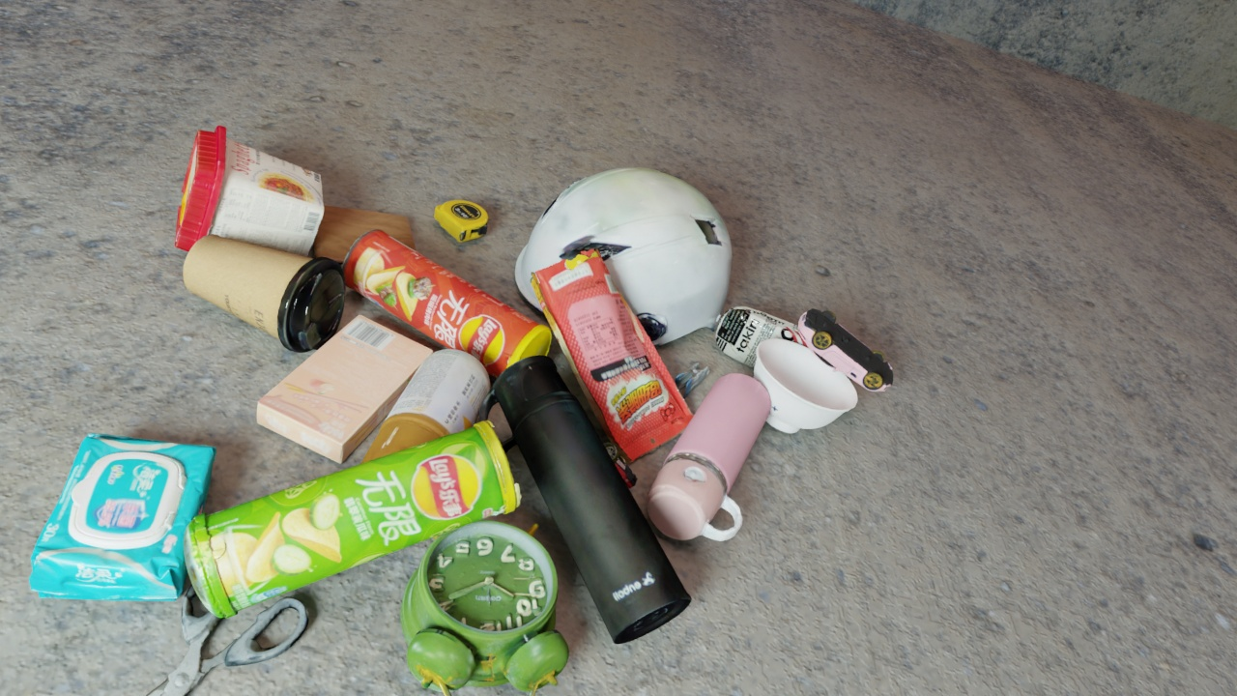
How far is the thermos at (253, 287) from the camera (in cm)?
82.9
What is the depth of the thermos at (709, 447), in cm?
83.9
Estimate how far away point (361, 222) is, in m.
0.97
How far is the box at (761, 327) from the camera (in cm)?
101.0
